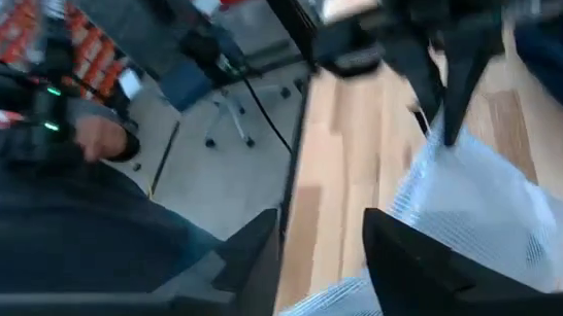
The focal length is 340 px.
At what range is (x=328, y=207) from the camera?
1.585 feet

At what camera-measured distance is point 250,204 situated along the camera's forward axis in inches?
72.95

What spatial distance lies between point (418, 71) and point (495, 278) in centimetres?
19.7

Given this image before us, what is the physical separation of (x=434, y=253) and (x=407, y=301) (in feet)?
0.041

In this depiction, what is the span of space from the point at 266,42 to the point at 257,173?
4.014 ft

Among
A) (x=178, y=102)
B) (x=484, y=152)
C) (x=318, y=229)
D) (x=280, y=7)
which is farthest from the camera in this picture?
(x=178, y=102)

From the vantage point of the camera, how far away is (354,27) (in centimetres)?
26.0

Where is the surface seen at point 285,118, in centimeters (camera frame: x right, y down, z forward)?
(2.4, -23.8, 205.8)

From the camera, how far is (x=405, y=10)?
0.230 metres

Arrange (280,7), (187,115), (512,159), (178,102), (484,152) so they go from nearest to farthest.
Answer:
(484,152)
(512,159)
(280,7)
(178,102)
(187,115)

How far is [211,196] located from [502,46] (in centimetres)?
196.4

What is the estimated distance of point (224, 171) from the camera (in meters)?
2.132

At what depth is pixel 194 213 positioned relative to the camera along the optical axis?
207.7 cm

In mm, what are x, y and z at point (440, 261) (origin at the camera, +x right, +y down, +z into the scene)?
(33, 22, 67)

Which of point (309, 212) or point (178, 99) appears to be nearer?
point (309, 212)

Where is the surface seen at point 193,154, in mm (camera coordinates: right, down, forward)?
(-630, -21, 2426)

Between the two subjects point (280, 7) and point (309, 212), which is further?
point (280, 7)

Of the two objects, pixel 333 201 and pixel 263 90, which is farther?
pixel 263 90

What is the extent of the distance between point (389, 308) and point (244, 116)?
2260mm

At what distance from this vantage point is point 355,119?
0.542 metres

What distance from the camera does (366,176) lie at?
47.5 cm

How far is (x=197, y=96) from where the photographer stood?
194.8 cm

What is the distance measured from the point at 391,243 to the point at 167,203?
2.367 metres
